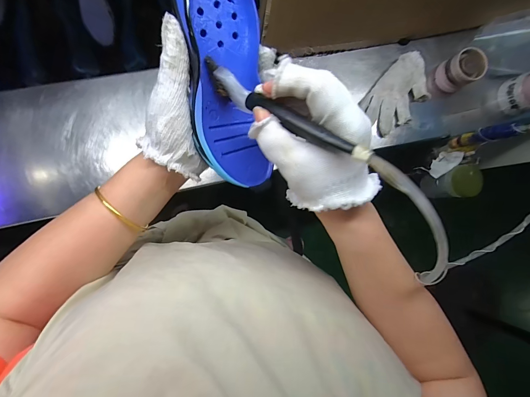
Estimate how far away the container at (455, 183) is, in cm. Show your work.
Edges: (419, 186), (483, 179)
Actual size ≈ 15.6 cm
Size in pixels = √((483 - 419)² + (186 - 179)²) = 64 px
Focal length ≈ 300 px
Depth = focal length · actual size / size in pixels = 300 · 15.6 / 64 = 73.1 cm
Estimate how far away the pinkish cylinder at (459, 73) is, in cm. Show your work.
Edges: (432, 85), (486, 56)
Actual size ≈ 12.6 cm
Size in pixels = √((486 - 432)² + (85 - 56)²) = 61 px
Depth = focal length · actual size / size in pixels = 300 · 12.6 / 61 = 62.0 cm
